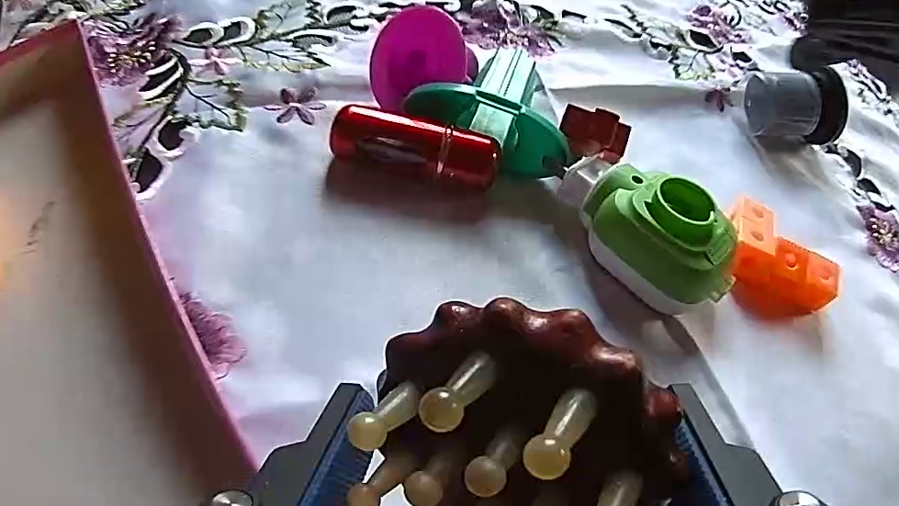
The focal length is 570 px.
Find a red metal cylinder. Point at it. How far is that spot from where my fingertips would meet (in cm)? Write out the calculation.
Where the fingertips would meet: at (512, 389), depth ≈ 13.1 cm
Red metal cylinder: at (415, 146), depth ≈ 23.0 cm
Ahead = object depth - fingertip depth = 23.0 - 13.1 = 9.9 cm
Right of the fingertips ≈ -4.0 cm
Down from the fingertips ≈ -7.4 cm
Total distance = √(ahead² + right² + down²) = √(9.9² + (-4.0)² + (-7.4)²) = 13.0 cm
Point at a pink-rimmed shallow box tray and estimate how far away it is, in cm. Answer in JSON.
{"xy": [66, 275], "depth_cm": 16.6}
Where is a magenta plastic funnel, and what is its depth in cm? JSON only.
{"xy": [421, 54], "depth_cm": 25.3}
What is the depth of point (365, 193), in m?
0.232
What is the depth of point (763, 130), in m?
0.337
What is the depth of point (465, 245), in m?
0.228
